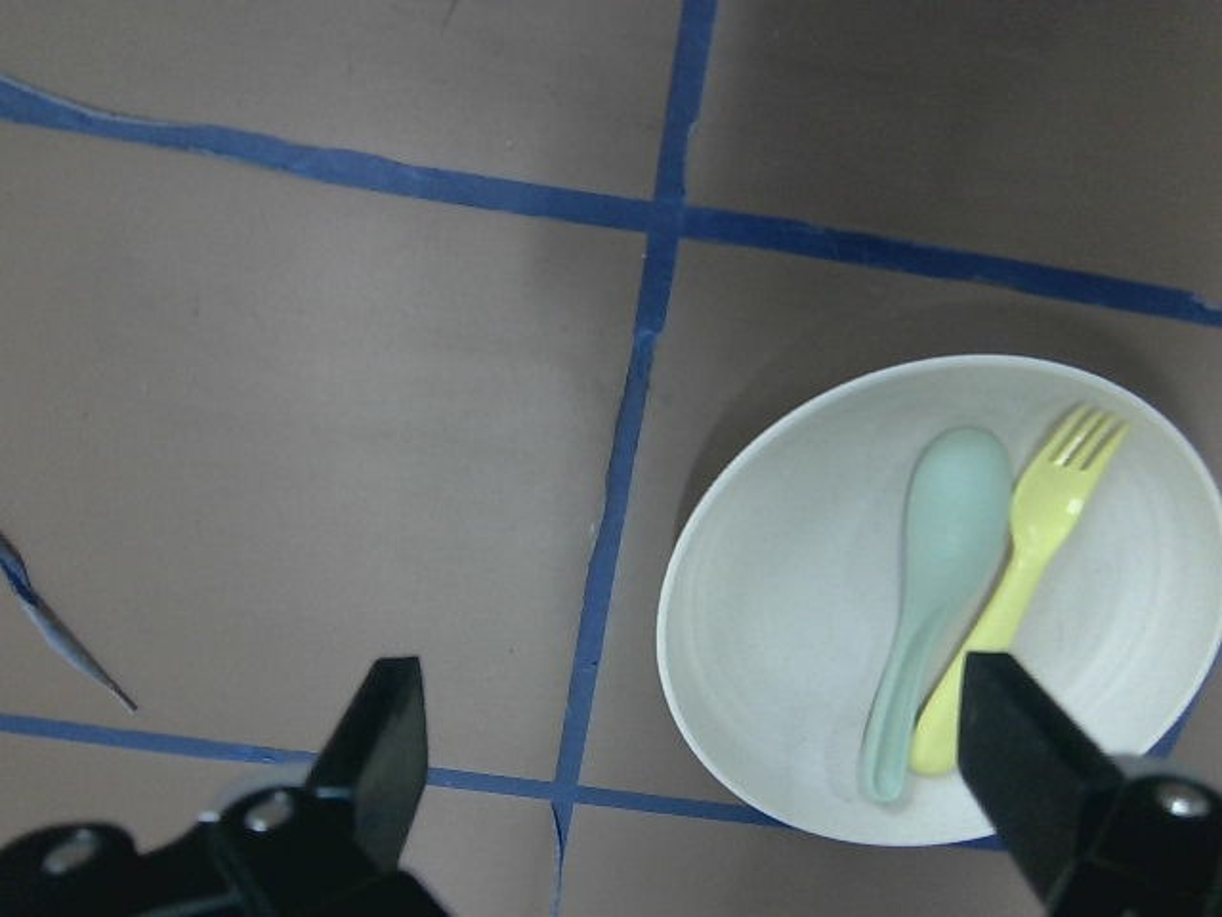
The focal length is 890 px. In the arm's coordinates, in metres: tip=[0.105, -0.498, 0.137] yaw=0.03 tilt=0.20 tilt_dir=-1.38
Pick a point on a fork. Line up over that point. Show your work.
Fork: pixel (1012, 575)
Spot straight below the gripper: (654, 390)
Gap right in the image ~ 0.126 m
Gap up in the image ~ -0.068 m
Image right, in the arm's axes = (cos(yaw), sin(yaw)) = (cos(0.03), sin(0.03)) = (1.000, 0.030)
Image up, in the arm's axes = (-sin(yaw), cos(yaw)) = (-0.030, 1.000)
Move = gap right * image right + gap up * image up = 0.126 * (1.000, 0.030) + (-0.068) * (-0.030, 1.000) = (0.128, -0.064) m
New position = tip + move = (0.105, -0.498) + (0.128, -0.064) = (0.233, -0.562) m
Length of the move = sqrt(0.128**2 + (-0.064)**2) = 0.143 m
Already lined up (within 0.02 m)? 0.143 >= 0.02, so no
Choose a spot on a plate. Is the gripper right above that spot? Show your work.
Plate: pixel (783, 633)
Spot straight below the gripper: (654, 390)
Gap right in the image ~ 0.049 m
Gap up in the image ~ -0.100 m
Image right, in the arm's axes = (cos(yaw), sin(yaw)) = (cos(0.03), sin(0.03)) = (1.000, 0.030)
Image up, in the arm's axes = (-sin(yaw), cos(yaw)) = (-0.030, 1.000)
Move = gap right * image right + gap up * image up = 0.049 * (1.000, 0.030) + (-0.100) * (-0.030, 1.000) = (0.052, -0.099) m
New position = tip + move = (0.105, -0.498) + (0.052, -0.099) = (0.157, -0.597) m
Length of the move = sqrt(0.052**2 + (-0.099)**2) = 0.112 m
Lined up (within 0.02 m)? 0.112 >= 0.02, so no
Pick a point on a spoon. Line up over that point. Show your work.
Spoon: pixel (936, 575)
Spot straight below the gripper: (654, 390)
Gap right in the image ~ 0.100 m
Gap up in the image ~ -0.069 m
Image right, in the arm's axes = (cos(yaw), sin(yaw)) = (cos(0.03), sin(0.03)) = (1.000, 0.030)
Image up, in the arm's axes = (-sin(yaw), cos(yaw)) = (-0.030, 1.000)
Move = gap right * image right + gap up * image up = 0.100 * (1.000, 0.030) + (-0.069) * (-0.030, 1.000) = (0.102, -0.066) m
New position = tip + move = (0.105, -0.498) + (0.102, -0.066) = (0.207, -0.564) m
Length of the move = sqrt(0.102**2 + (-0.066)**2) = 0.121 m
Already lined up (within 0.02 m)? 0.121 >= 0.02, so no
